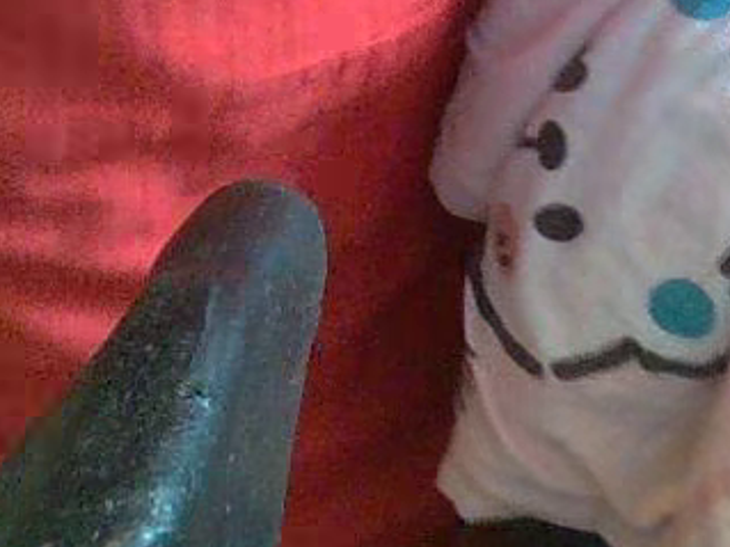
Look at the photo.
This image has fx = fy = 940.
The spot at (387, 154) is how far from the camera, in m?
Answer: Close to 0.424m.
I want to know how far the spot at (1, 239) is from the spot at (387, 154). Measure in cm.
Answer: The distance is about 18.0cm.
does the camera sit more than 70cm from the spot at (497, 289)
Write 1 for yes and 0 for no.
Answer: 0
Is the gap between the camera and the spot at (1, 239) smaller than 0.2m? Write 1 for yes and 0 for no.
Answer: 0
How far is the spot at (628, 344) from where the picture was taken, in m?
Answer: I'd estimate 0.385m.
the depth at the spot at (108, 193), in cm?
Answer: I'd estimate 30.3cm.
